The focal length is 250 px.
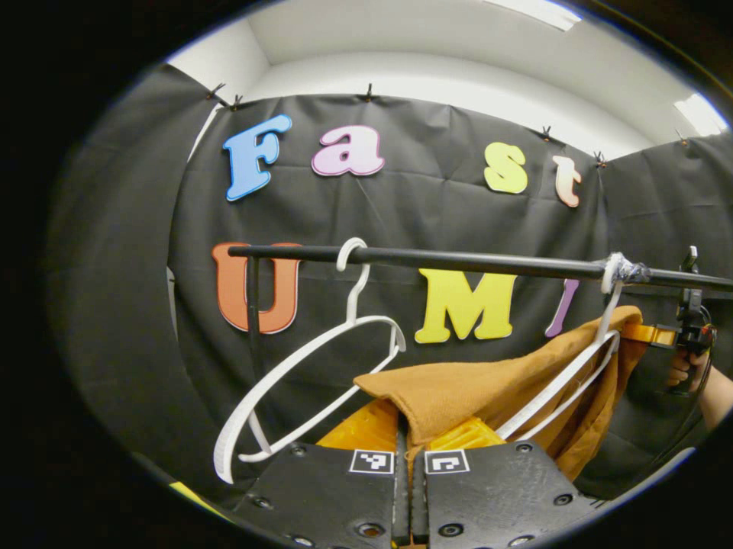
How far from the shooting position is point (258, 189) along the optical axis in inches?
24.77

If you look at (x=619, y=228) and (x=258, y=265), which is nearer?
(x=258, y=265)

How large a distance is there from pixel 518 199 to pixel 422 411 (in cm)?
79.5

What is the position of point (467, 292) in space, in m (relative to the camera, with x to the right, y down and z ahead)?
(0.269, 0.055, 0.621)

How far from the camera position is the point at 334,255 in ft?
0.704

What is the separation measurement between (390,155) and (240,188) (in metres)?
0.458

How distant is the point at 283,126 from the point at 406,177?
46.2 centimetres

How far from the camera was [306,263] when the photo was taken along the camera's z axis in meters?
0.616

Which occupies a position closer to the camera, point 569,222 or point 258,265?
point 258,265

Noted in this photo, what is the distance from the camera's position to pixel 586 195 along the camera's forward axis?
64.1 cm

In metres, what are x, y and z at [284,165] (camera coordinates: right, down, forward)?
(-0.258, -0.358, 0.633)

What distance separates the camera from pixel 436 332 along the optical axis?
0.621 metres

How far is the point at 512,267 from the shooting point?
149 mm

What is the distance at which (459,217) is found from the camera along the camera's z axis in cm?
63.9

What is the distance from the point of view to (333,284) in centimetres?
61.7

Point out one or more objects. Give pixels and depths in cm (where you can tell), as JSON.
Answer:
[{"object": "black rail", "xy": [459, 262], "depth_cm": 16.6}, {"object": "white hanger", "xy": [571, 369]}, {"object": "brown garment", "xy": [459, 393], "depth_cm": 9.8}]

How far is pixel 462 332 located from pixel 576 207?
705 mm
